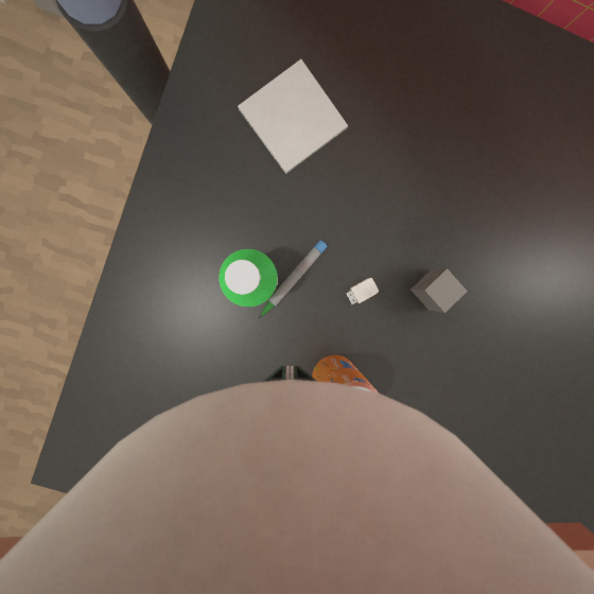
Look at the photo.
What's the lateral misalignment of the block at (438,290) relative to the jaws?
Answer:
20.1 cm right.
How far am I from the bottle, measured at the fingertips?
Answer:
~12.7 cm.
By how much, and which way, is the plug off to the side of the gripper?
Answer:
10.5 cm right.
